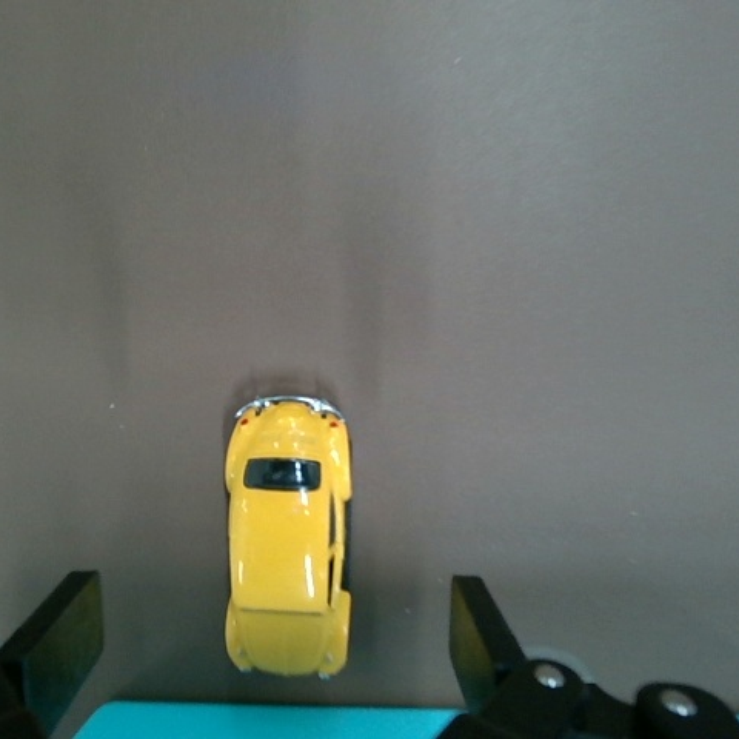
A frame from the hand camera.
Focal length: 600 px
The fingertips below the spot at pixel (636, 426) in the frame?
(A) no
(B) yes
(B)

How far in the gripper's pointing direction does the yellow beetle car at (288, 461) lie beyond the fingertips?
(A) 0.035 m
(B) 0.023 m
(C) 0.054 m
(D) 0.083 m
(A)

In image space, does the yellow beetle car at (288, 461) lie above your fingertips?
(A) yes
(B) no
(A)

